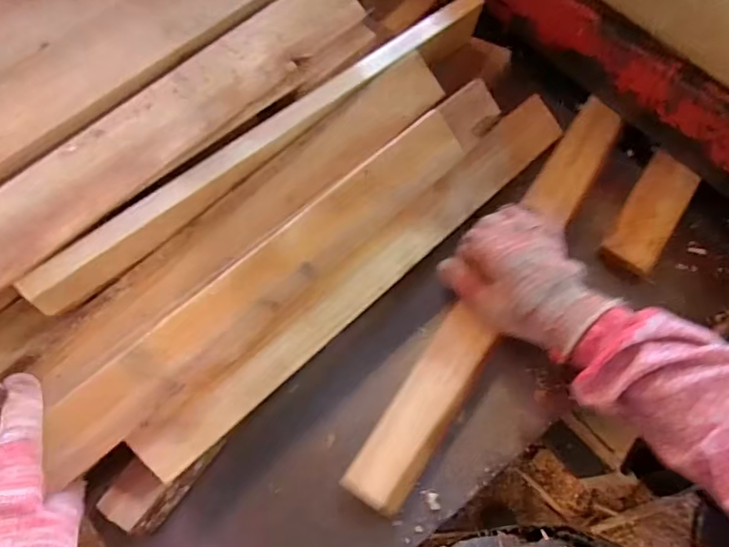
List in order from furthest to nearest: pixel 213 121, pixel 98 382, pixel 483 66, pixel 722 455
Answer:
1. pixel 483 66
2. pixel 213 121
3. pixel 98 382
4. pixel 722 455

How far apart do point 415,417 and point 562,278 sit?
0.540ft

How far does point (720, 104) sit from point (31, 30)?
539mm

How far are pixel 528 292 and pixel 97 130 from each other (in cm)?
33.8

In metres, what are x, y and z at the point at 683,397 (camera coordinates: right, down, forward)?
(0.212, 0.082, 0.338)

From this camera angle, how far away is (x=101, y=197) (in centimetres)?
39.7

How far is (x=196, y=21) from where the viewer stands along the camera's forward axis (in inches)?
16.88

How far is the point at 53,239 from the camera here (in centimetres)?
38.4

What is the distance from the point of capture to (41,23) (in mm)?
405

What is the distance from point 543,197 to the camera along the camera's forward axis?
1.653ft

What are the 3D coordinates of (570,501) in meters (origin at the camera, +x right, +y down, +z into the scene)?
(0.481, 0.531, 1.191)

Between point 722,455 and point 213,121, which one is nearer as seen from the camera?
point 722,455

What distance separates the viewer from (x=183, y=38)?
0.425 m

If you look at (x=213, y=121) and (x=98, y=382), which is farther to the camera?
(x=213, y=121)

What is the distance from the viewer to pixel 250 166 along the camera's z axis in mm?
455

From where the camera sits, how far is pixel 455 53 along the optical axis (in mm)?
572

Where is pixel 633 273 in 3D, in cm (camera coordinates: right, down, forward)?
(24.8, 0.0, 47.8)

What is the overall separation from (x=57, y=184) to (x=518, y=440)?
0.393 m

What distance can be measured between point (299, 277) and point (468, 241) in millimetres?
146

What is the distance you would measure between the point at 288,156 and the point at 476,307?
0.670 feet

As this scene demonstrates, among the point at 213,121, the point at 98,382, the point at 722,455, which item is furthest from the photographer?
the point at 213,121

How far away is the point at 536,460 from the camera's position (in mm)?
1197

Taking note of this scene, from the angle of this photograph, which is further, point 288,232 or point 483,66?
point 483,66
